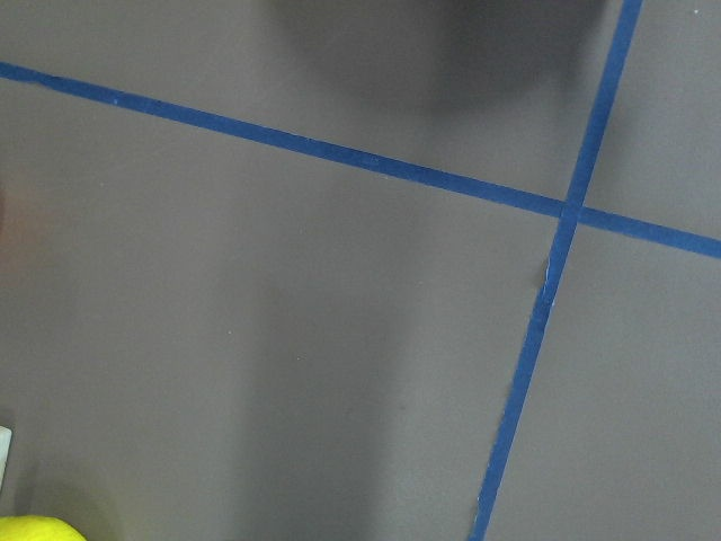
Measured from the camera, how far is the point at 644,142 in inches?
11.68

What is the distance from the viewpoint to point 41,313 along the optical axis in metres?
0.343

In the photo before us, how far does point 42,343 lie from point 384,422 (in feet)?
0.758

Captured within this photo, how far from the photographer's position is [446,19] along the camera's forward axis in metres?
0.307

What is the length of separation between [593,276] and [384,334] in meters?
0.126

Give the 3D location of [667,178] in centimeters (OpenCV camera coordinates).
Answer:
(17.4, -5.1, 29.6)

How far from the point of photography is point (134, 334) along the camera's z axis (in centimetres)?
33.6

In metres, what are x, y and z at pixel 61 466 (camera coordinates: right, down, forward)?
(-0.200, 0.131, 0.346)

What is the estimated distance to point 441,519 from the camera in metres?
0.318

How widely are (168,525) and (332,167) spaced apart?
0.254 m

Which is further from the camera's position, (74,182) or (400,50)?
(74,182)

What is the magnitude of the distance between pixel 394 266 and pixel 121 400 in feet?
0.651

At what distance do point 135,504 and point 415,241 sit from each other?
250mm

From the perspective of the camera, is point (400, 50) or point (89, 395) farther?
point (89, 395)

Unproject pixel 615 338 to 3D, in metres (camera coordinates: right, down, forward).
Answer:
(0.147, 0.041, 0.302)

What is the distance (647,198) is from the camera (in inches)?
11.72

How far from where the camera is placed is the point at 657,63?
294 millimetres

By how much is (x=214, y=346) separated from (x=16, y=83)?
21.6 cm

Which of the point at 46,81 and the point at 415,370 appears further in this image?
the point at 46,81

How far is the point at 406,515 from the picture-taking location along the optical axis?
32.0cm

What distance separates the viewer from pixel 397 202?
31.4cm
